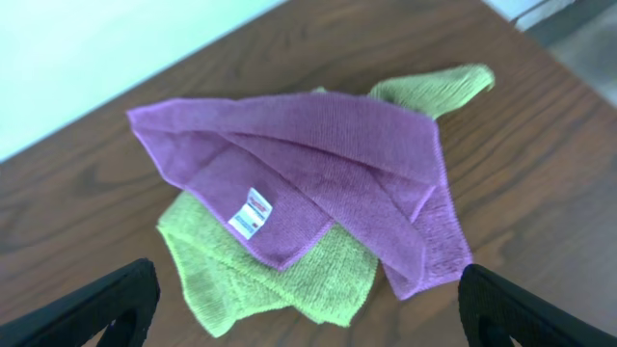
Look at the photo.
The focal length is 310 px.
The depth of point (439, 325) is 23.6 centimeters.
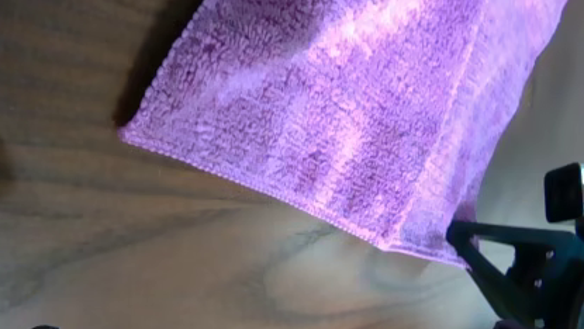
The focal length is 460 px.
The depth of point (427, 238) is 29.3 centimeters.
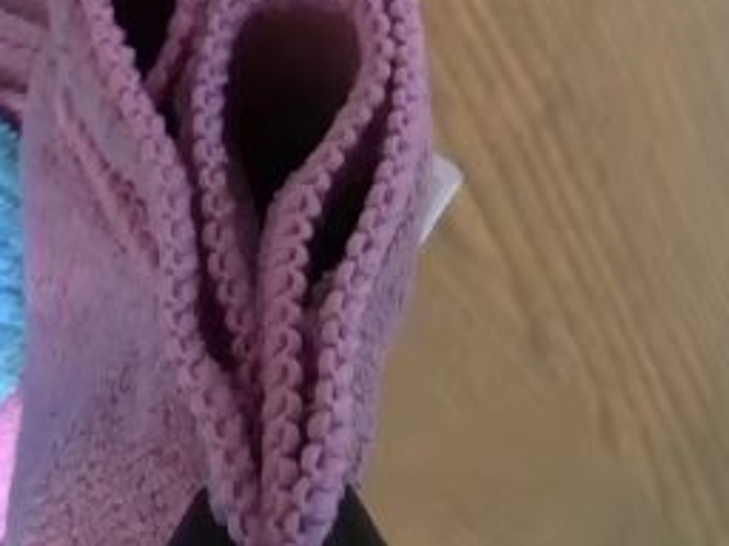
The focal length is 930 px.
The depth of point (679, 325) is 48.6 centimeters.
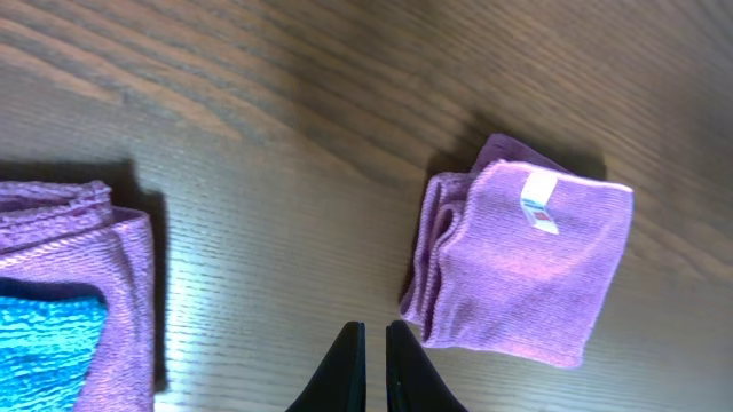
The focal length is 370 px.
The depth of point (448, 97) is 24.0 centimeters.
